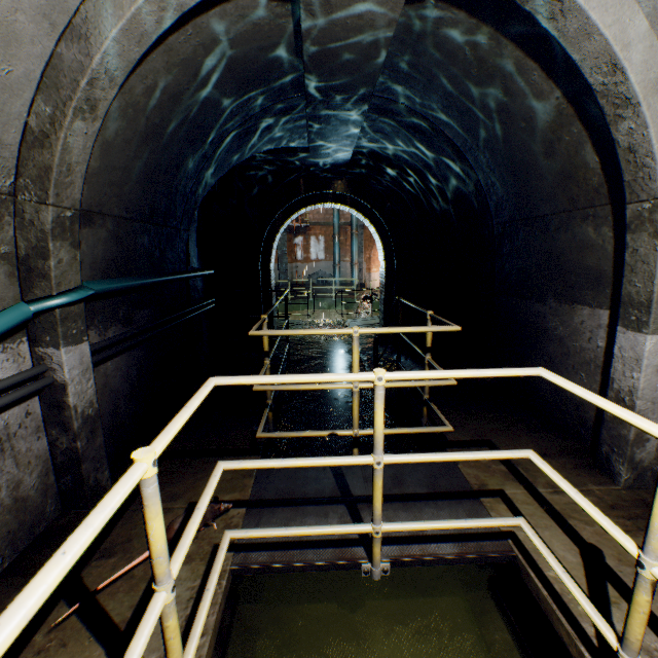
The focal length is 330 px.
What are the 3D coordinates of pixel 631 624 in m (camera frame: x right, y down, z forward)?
(1.17, 1.15, 1.28)

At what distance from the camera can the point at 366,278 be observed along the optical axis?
23.3 meters

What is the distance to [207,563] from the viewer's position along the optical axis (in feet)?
6.71

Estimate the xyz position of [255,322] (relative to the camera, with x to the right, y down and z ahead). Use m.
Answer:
(-2.08, -0.19, 9.33)

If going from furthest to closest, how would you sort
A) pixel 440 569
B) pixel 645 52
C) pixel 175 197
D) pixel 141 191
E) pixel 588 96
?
pixel 175 197, pixel 141 191, pixel 440 569, pixel 588 96, pixel 645 52

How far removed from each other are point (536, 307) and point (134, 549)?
4466 millimetres

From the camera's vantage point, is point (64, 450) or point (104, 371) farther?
point (104, 371)

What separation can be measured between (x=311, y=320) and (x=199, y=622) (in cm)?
2005

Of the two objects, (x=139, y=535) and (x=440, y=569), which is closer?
(x=139, y=535)

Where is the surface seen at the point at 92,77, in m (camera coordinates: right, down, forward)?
(-1.38, -1.47, 1.92)

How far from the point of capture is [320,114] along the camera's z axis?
14.8 ft

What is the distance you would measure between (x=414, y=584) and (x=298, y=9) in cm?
502

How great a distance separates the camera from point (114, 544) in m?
2.20

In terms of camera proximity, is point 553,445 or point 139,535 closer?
point 139,535

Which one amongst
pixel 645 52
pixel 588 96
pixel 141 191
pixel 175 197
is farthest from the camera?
pixel 175 197

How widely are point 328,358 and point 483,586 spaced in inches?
270

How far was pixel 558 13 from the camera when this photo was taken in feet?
6.65

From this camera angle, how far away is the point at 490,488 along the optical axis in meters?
2.65

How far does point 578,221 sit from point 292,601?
4.30 metres

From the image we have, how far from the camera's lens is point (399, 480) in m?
2.79

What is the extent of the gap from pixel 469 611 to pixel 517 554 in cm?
99

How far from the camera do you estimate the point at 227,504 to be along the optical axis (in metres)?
2.37

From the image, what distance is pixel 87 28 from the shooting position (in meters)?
1.84
